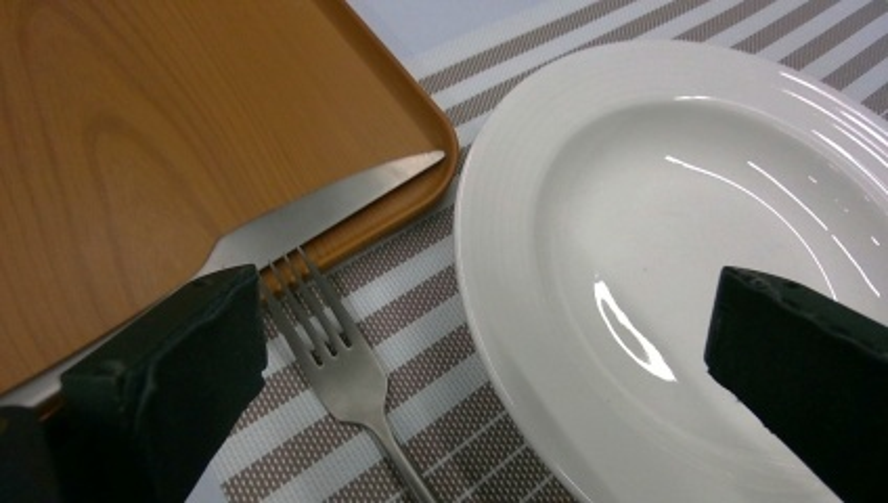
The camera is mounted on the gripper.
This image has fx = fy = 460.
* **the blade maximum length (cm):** 10.7
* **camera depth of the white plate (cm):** 20.5
